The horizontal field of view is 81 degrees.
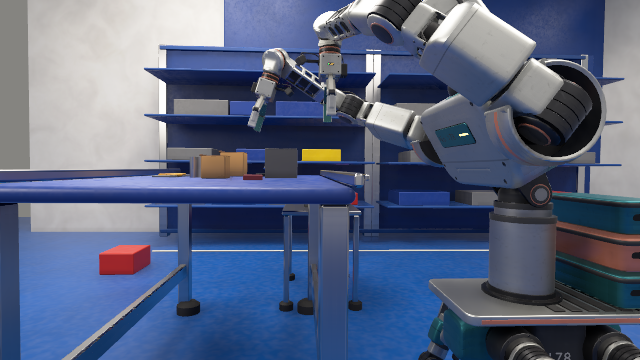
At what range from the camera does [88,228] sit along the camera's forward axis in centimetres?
516.6

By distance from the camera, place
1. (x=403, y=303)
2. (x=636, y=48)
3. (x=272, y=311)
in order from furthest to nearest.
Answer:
(x=636, y=48)
(x=403, y=303)
(x=272, y=311)

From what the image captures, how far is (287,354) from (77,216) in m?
4.613

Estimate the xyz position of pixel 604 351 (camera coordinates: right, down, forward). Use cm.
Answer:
(66.3, 40.0, 87.8)

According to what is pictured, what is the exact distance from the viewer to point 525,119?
0.705 meters

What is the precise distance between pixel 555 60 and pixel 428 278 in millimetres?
2643

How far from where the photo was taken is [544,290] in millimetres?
954

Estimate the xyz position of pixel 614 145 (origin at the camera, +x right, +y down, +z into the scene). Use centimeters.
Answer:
(429.6, -50.3, 549.8)

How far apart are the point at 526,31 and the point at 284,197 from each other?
581.4cm

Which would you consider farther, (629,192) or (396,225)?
(629,192)

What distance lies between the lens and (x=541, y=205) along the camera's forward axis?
949mm

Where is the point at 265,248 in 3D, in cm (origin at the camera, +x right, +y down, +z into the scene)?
(-60.6, 76.2, 419.1)

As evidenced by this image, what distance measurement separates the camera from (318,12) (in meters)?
5.199

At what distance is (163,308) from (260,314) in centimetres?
63.3

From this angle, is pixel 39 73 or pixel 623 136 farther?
pixel 623 136

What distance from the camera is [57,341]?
1.925m

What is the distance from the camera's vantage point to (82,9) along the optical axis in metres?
5.073

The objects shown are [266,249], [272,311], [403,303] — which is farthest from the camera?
[266,249]

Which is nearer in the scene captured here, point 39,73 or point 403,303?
point 403,303

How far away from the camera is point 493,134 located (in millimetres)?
754

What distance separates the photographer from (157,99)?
16.924 feet

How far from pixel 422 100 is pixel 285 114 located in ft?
6.283

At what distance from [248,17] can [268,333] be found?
14.495 ft
